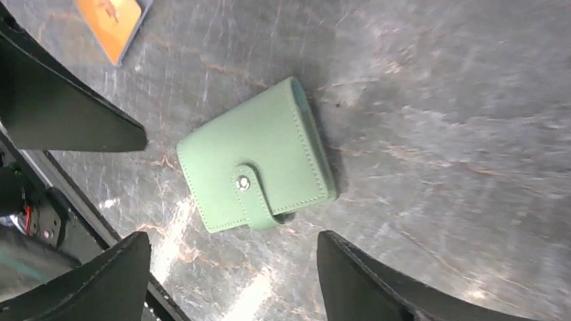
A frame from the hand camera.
### pointing line of jaws within 50 millimeters of the orange credit card near (107, 5)
(yes/no)
No.

